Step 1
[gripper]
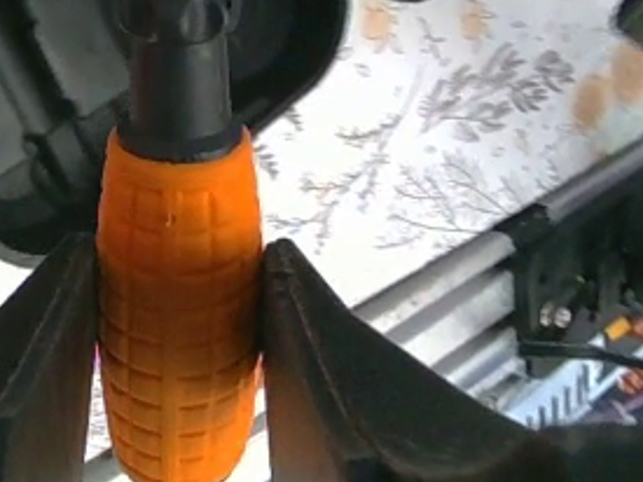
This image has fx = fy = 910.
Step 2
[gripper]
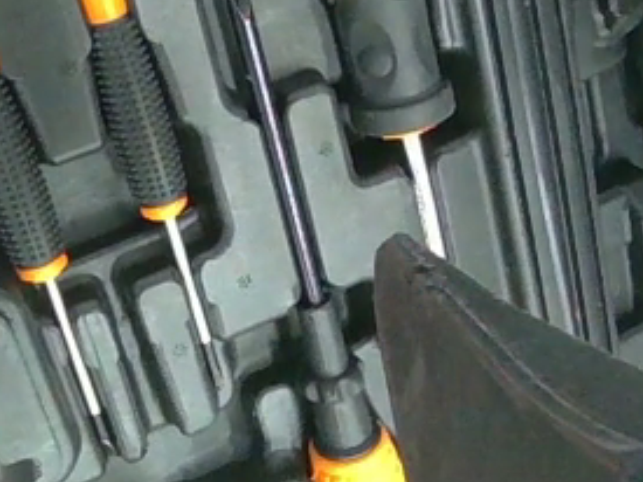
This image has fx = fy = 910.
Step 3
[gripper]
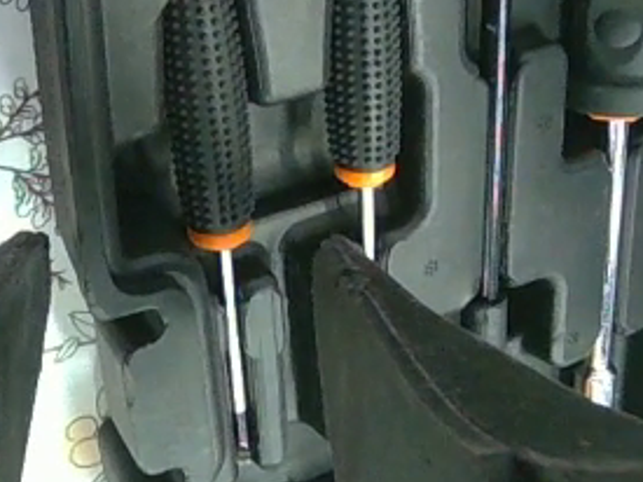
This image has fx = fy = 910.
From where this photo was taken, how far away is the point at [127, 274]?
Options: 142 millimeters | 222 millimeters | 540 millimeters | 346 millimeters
142 millimeters
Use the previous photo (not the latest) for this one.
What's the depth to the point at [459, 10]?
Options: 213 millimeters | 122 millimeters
213 millimeters
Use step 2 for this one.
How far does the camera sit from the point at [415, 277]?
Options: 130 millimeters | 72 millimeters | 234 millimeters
130 millimeters
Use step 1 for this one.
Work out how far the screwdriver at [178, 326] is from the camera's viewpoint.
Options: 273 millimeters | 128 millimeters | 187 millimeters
128 millimeters
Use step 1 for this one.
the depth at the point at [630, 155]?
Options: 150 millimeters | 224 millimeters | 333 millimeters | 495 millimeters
495 millimeters
